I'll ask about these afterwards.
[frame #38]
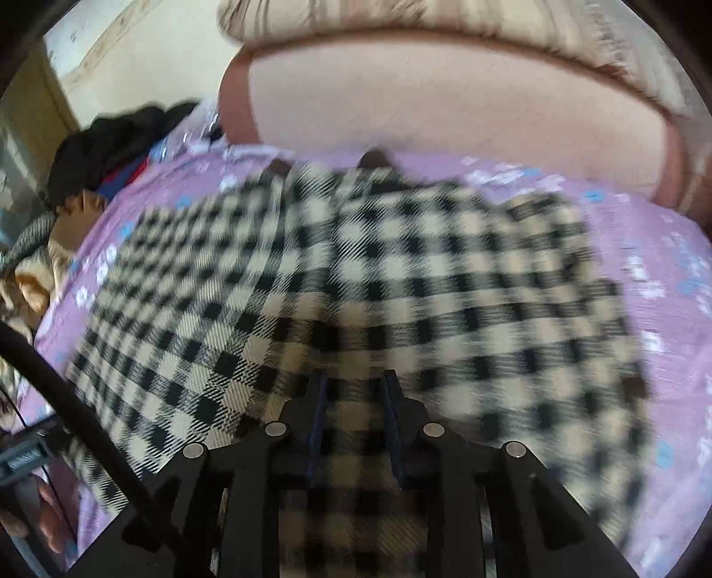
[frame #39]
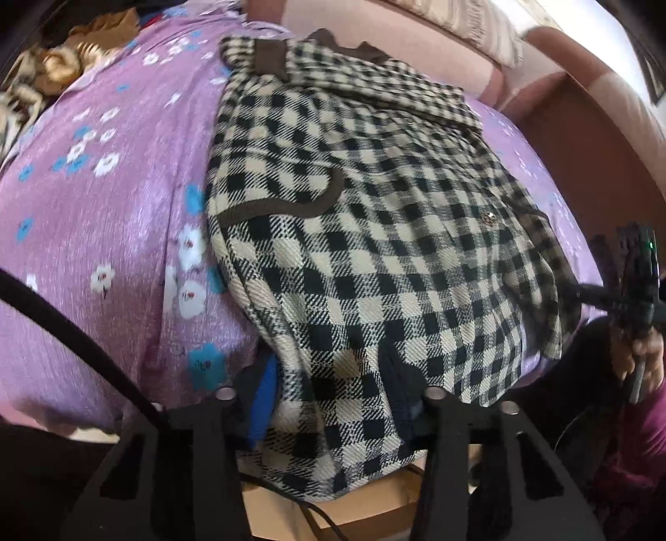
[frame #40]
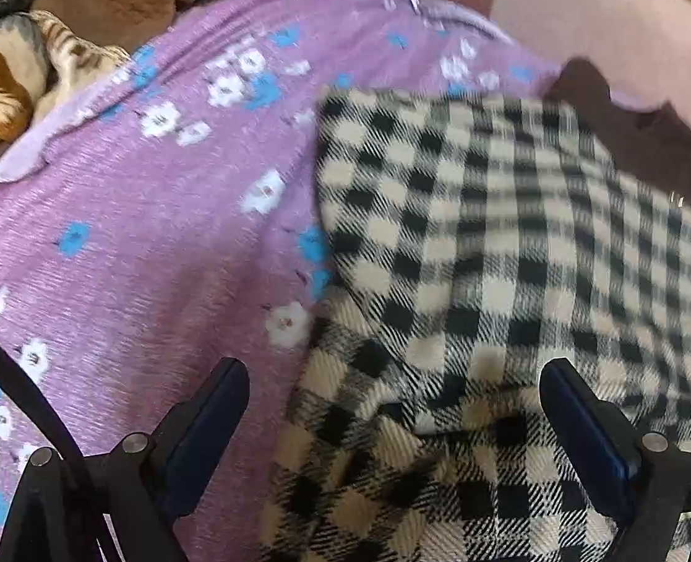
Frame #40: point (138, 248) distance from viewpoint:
172 mm
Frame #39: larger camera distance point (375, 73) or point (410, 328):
point (375, 73)
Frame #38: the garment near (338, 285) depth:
164 mm
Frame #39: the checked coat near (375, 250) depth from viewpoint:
162 mm
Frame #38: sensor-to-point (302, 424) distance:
83 mm
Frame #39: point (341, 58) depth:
269 mm
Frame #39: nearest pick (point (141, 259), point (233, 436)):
point (233, 436)
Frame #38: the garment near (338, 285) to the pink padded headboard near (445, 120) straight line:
269 mm
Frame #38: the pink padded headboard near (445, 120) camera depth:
265 mm
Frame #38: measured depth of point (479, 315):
135 mm
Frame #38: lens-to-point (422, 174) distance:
258 mm
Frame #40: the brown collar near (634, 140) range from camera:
214 mm
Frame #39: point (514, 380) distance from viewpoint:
198 mm
